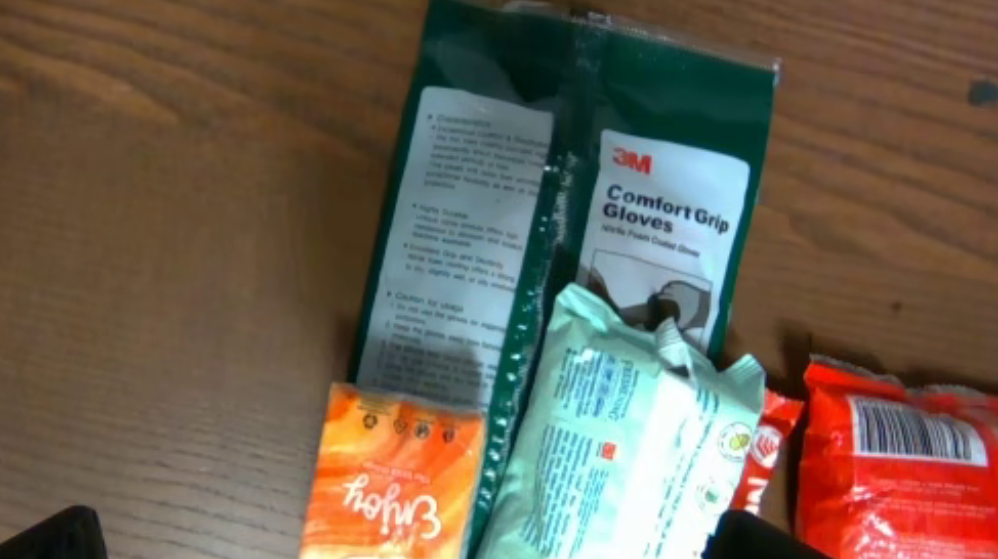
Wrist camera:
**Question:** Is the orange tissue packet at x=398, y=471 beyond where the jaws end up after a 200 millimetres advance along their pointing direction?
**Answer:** nope

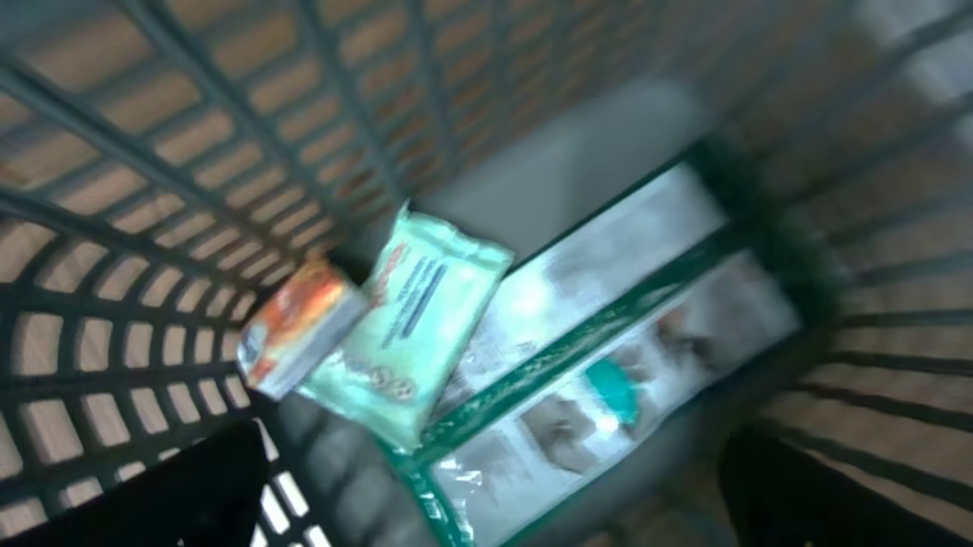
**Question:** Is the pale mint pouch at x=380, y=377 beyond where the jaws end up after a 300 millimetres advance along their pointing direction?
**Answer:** nope

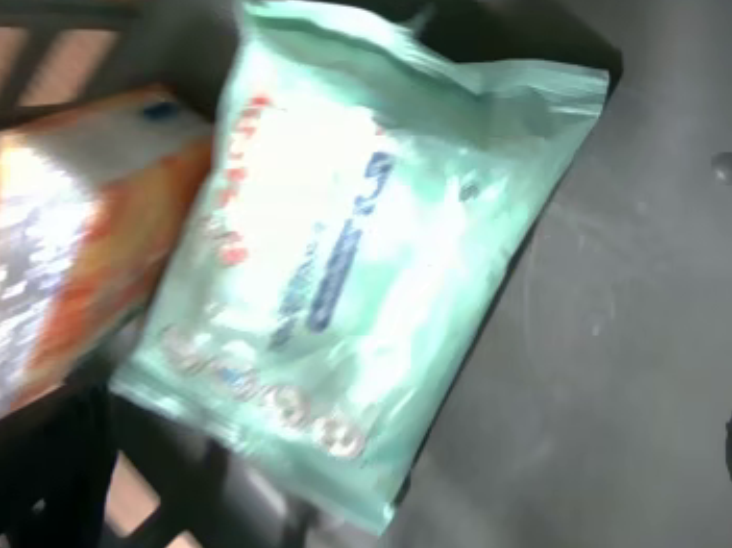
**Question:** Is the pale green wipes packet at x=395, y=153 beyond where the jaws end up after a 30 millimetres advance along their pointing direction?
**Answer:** yep

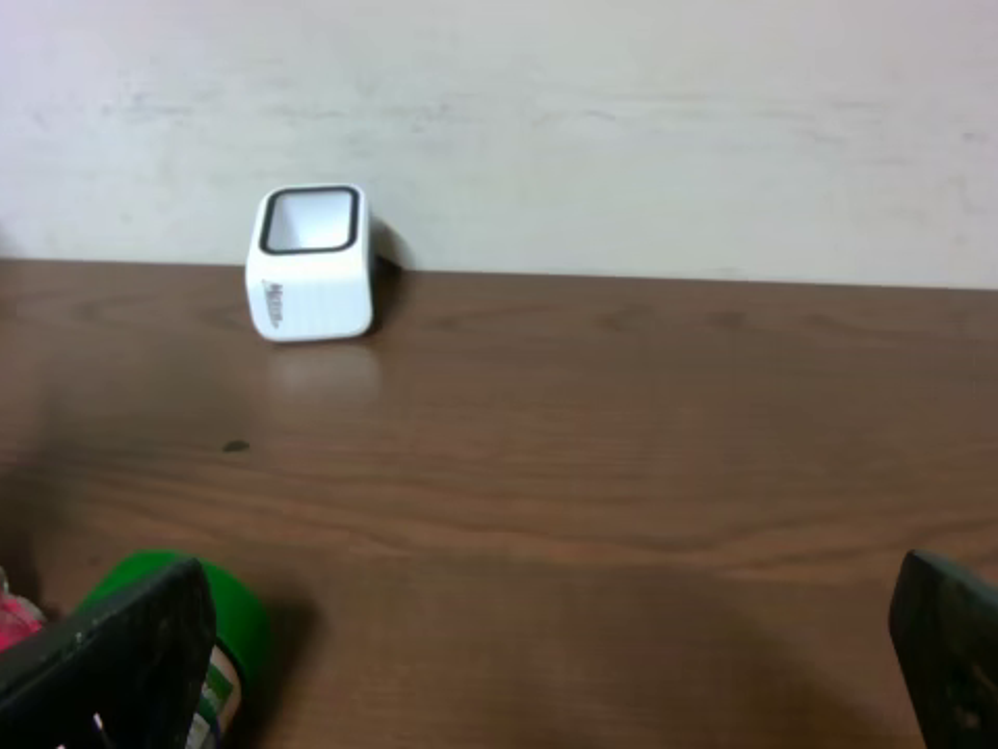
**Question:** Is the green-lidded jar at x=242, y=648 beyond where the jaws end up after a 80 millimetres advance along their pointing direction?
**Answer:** yep

